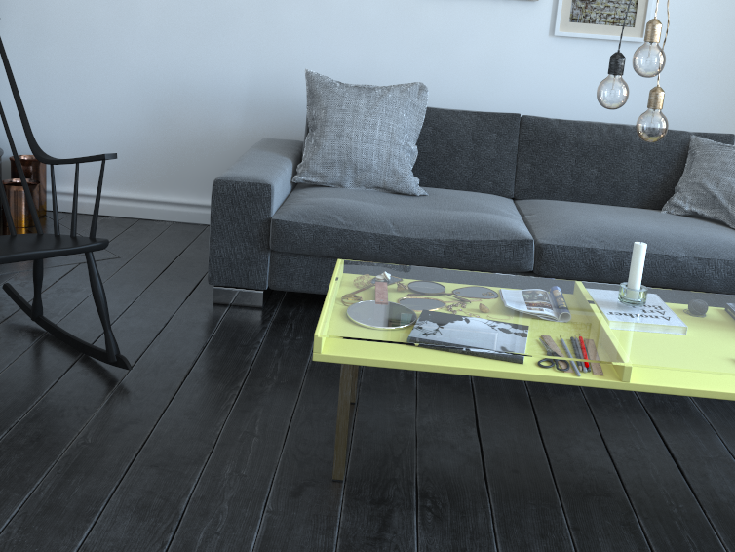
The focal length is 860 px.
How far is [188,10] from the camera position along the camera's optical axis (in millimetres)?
4005

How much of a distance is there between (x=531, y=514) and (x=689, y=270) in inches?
53.6

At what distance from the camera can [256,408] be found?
2.45 m

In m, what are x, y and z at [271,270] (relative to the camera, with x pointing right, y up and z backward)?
(-0.35, 0.02, -3.16)

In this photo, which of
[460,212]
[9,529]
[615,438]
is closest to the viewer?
[9,529]

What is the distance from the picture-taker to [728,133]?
404cm

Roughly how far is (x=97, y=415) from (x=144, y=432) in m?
0.16

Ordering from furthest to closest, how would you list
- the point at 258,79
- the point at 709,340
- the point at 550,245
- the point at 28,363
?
1. the point at 709,340
2. the point at 258,79
3. the point at 550,245
4. the point at 28,363

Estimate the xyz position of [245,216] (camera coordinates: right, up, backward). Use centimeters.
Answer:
(-44, 21, -310)

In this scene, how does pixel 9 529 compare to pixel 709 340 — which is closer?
pixel 9 529

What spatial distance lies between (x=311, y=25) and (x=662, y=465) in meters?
2.60

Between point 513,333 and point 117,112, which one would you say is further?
point 513,333

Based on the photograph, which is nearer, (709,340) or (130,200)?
(130,200)

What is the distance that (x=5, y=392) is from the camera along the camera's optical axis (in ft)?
7.96

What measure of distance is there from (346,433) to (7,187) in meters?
2.56

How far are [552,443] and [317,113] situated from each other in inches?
69.3

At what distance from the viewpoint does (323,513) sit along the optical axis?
1.99 m

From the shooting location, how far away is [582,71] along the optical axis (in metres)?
3.99

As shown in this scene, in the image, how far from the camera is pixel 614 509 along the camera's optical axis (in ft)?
6.90

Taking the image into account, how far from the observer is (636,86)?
400 centimetres

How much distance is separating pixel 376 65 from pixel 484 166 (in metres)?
0.77

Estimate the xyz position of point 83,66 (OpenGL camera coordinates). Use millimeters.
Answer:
(-1381, 1016, -4114)

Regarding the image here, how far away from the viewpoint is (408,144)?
11.6 ft
